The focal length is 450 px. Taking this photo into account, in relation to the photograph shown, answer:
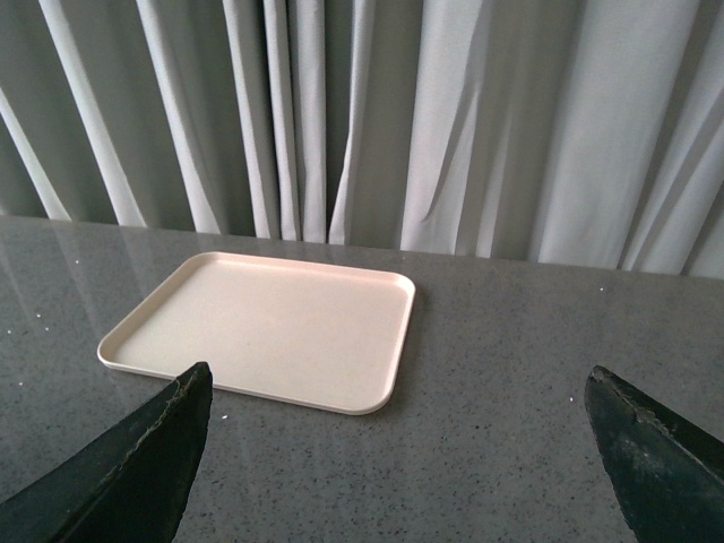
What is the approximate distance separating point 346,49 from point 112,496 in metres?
0.534

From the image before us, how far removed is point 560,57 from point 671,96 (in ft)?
0.390

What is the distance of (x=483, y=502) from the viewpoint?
32.5cm

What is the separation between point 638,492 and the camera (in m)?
0.083

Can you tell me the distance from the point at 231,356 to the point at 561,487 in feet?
1.038

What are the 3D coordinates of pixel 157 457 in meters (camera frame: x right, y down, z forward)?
(-0.035, 0.031, 0.076)

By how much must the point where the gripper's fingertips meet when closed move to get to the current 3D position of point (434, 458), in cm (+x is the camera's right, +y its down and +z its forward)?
(5.0, 12.2, 25.7)

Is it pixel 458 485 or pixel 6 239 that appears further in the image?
pixel 6 239

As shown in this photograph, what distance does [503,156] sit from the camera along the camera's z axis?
536 millimetres

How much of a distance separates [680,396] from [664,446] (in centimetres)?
41.8

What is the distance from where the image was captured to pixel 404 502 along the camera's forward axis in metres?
0.325

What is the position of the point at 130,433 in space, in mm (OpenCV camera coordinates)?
(-38, 26, 74)

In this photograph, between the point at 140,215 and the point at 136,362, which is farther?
the point at 140,215

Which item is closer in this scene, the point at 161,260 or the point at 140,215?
the point at 161,260

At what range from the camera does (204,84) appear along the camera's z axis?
581 mm

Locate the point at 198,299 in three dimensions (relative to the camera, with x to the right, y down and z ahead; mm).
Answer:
(-198, 27, 542)

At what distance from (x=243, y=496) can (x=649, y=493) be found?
0.311m

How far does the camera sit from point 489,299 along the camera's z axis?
54.1 centimetres

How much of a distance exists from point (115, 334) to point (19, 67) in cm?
42.6

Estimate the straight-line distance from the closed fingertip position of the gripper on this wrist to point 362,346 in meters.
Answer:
0.372

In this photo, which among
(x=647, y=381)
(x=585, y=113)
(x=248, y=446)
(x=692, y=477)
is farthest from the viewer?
(x=585, y=113)

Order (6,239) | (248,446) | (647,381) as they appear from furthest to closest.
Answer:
(6,239), (647,381), (248,446)

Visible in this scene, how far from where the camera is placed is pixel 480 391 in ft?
1.363

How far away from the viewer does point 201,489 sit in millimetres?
334

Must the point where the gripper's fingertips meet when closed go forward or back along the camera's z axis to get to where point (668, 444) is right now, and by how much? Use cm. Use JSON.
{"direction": "back", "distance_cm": 2.5}

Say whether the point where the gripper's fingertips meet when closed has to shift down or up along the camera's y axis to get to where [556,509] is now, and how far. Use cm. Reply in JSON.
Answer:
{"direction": "down", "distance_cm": 14.5}

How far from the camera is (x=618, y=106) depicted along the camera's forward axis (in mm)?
471
